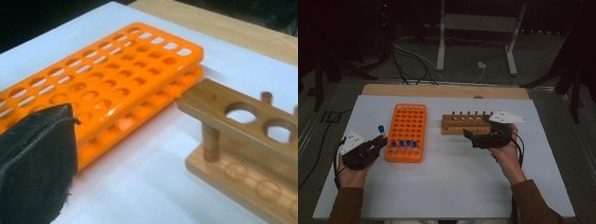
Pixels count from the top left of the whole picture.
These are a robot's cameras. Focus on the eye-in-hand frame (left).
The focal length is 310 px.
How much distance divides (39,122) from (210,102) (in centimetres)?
16.0

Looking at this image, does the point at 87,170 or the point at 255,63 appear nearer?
the point at 87,170

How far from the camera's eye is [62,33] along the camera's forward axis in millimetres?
534

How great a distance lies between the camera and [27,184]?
6.9cm

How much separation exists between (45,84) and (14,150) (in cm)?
28.9

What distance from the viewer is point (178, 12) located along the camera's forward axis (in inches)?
22.68

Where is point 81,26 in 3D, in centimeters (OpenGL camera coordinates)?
(-11.5, 14.6, -54.6)

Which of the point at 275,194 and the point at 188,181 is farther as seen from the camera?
the point at 188,181

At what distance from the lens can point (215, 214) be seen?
250 millimetres

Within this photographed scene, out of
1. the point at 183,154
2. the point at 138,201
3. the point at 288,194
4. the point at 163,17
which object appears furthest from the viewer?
the point at 163,17

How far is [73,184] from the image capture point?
11.83 inches

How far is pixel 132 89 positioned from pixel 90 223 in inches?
4.94

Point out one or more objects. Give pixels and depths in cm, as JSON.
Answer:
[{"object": "orange rack", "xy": [101, 82], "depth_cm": 32.9}]

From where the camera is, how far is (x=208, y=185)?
0.271 meters

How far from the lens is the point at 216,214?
250mm

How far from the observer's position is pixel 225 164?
0.265 meters

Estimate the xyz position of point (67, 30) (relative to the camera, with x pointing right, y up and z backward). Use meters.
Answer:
(-0.134, 0.137, -0.541)

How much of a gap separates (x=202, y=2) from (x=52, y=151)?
1.629 metres
